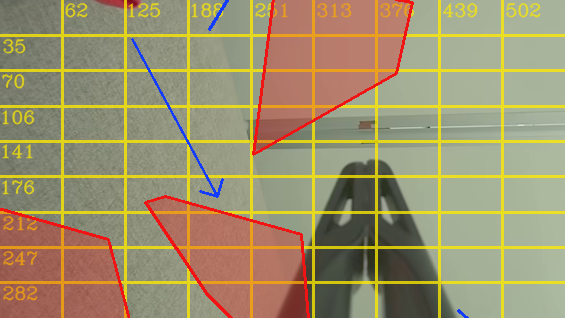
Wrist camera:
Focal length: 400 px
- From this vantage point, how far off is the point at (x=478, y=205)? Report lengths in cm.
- 80.9cm
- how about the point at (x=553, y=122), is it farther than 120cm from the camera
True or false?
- false
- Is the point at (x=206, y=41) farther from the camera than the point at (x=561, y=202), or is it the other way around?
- the point at (x=561, y=202)
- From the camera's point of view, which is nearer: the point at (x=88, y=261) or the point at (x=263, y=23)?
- the point at (x=88, y=261)
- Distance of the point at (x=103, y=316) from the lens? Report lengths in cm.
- 22.7cm
